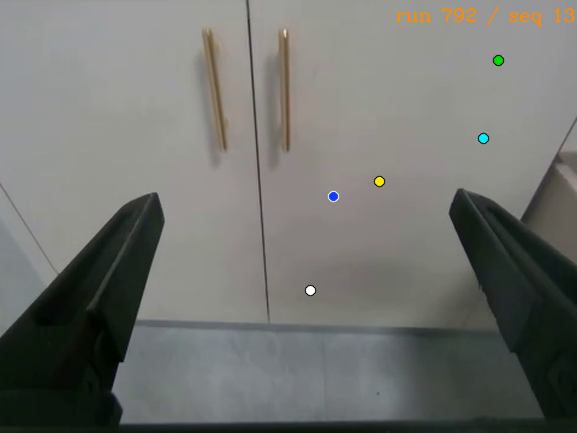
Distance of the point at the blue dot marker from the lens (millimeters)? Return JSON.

{"value_mm": 580}

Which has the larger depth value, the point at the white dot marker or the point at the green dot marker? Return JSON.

{"value": "point at the white dot marker"}

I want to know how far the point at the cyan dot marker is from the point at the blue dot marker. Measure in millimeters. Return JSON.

{"value_mm": 211}

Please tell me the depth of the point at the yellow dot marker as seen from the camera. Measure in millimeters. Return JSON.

{"value_mm": 561}

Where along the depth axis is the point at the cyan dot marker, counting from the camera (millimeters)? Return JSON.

{"value_mm": 515}

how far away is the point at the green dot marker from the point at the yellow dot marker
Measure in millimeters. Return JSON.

{"value_mm": 201}

